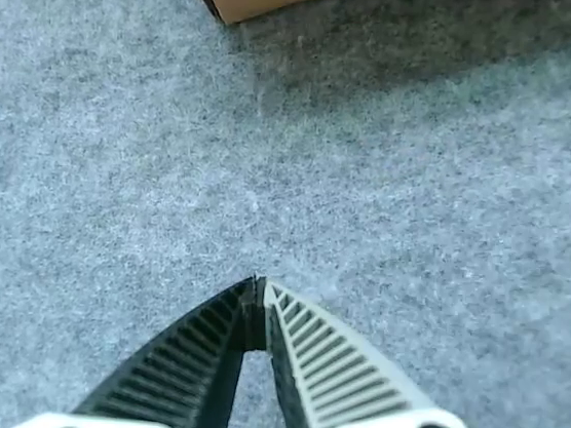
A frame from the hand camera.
**The surface at (318,255) — depth?
1) 5.6in 2) 1.9in 3) 3.3in**
1

**What depth would a depth sensor at the camera report for the surface at (239,344)?
1) 1.8in 2) 2.8in 3) 1.1in 4) 4.4in**
4

**Between the surface at (414,133) and the surface at (44,340), how far is it?
1) 2.8in 2) 5.3in**
2

**Say the depth of the surface at (304,82).
1) 5.9in 2) 11.5in**
1

**What's the camera's distance to the surface at (414,133)?
1) 9.6in 2) 16.2in 3) 3.3in 4) 5.6in**
4

**Can you tell how far the surface at (382,89) is from the camera?
1) 3.2in 2) 5.8in**
2

**In this picture, how far from the camera is the surface at (505,286)?
1) 11.3in 2) 7.7in 3) 5.2in 4) 16.6in**
3

